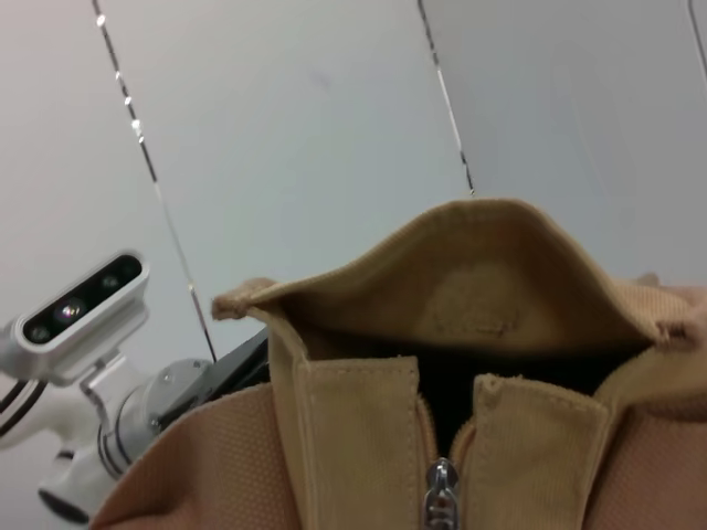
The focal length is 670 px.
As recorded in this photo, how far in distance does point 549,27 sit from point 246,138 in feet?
1.180

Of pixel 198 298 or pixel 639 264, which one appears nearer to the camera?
pixel 639 264

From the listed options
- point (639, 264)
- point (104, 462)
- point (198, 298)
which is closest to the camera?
point (104, 462)

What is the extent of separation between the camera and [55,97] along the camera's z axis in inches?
28.32

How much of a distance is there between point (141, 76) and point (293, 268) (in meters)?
0.279

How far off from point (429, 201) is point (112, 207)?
1.302 ft

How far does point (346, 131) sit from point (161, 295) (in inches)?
11.91

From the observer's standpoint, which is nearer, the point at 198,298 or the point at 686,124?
the point at 686,124

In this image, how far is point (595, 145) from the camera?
68.6 centimetres

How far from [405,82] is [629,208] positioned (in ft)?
1.135

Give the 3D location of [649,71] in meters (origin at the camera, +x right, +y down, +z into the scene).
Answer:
(0.254, -0.173, 0.597)

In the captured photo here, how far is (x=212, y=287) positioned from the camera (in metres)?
0.794

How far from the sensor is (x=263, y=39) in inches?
31.62

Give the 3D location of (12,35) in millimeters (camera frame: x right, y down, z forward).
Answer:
(-362, -240, 701)

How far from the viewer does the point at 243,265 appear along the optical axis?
807 millimetres

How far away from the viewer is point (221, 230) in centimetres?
79.5

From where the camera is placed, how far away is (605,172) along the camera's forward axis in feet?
2.242

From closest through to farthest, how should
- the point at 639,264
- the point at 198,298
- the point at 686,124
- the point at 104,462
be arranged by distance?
the point at 104,462, the point at 686,124, the point at 639,264, the point at 198,298

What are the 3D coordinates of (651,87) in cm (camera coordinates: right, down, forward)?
(25.7, -15.9, 60.0)

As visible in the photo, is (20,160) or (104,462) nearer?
(104,462)

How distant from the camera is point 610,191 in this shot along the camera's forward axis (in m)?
0.684

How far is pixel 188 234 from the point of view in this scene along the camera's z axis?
0.780 m

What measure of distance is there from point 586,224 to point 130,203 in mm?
504
